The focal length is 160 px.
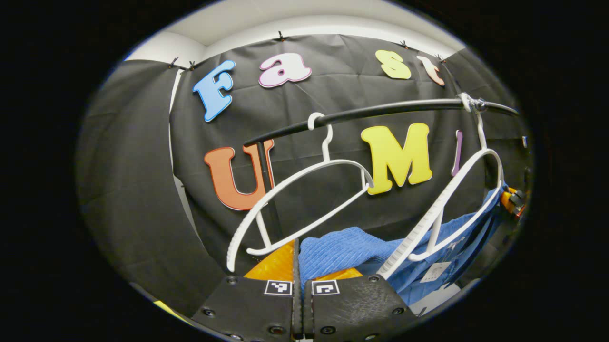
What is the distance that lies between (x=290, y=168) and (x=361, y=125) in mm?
317

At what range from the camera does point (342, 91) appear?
49.1 centimetres

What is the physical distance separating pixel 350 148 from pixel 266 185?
1.113 feet

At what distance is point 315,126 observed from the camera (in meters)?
0.226

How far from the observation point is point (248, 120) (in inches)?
20.04

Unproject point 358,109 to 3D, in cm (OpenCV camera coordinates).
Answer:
(7.4, -10.1, 18.4)

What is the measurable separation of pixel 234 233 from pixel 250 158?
0.365 m

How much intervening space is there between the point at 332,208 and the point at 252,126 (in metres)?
0.456

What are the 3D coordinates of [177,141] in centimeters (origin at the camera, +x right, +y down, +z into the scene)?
(-55.9, -16.2, 48.4)

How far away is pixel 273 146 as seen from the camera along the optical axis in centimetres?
52.3

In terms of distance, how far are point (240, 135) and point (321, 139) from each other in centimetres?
29.9

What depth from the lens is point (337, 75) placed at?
481 mm

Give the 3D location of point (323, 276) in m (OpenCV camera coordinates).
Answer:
(0.013, 0.077, 0.078)

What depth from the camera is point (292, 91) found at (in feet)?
1.618

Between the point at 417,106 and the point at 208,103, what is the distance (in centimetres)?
70.7

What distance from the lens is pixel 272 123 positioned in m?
0.513

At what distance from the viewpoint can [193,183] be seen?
51.1 cm

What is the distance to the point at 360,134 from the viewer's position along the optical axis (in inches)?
20.16
